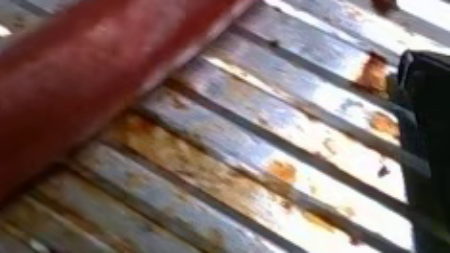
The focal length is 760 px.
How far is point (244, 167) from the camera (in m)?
0.11
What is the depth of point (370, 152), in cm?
10.6
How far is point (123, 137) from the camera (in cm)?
11.3
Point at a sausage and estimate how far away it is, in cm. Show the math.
Position in the image: (69, 64)
Edges: (13, 39), (89, 138)
Span in the image = sqrt((89 - 13)^2 + (138 - 39)^2) = 125 px
Physical span ≈ 1.8 cm
Depth = focal length * physical span / span in the image = 760 * 1.8 / 125 = 10.9 cm
